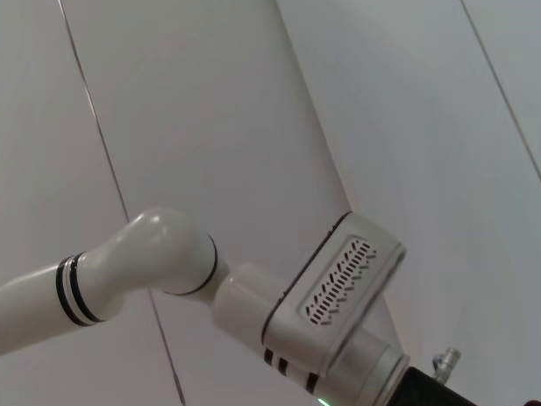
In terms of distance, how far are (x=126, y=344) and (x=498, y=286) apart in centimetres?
54.0

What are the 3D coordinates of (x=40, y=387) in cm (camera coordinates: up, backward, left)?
(-26.4, -77.3, 32.9)

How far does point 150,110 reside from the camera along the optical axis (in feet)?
2.95

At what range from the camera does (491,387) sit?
2.321ft

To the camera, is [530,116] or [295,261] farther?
[295,261]

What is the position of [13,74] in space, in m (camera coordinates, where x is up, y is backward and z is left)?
(0.205, -0.858, 0.409)

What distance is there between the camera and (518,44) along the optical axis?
0.57 m

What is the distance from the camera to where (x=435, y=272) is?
0.76 m

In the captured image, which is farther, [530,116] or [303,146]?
[303,146]

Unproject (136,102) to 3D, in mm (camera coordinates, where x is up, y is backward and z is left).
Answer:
(169, -895, 224)

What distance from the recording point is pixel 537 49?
21.86 inches

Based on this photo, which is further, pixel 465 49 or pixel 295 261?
pixel 295 261

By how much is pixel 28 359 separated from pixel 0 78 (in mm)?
435

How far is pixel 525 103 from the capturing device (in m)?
0.58

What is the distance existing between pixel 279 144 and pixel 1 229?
18.22 inches

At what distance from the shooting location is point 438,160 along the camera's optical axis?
2.312ft

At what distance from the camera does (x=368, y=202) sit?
2.816 feet

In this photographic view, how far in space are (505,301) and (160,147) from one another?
570 millimetres

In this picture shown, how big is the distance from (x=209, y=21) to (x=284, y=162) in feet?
0.94

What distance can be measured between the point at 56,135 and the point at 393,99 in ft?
1.72

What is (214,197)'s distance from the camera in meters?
0.90
